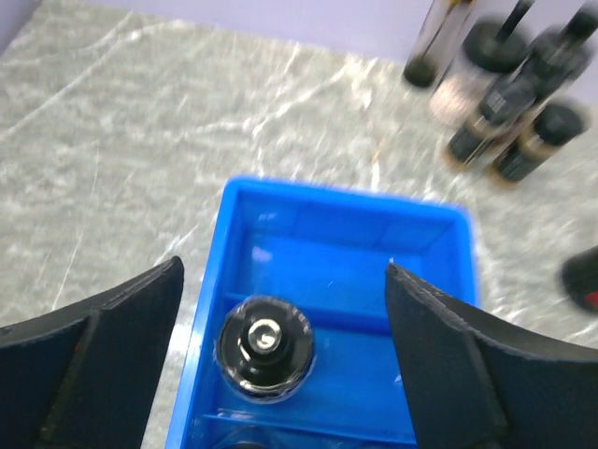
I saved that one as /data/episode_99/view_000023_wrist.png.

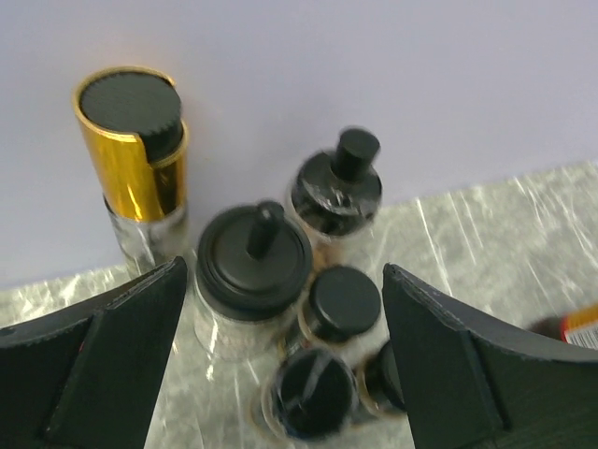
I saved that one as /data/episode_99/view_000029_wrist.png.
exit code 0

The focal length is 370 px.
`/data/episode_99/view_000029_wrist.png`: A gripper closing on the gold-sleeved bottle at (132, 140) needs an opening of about 41 millimeters.
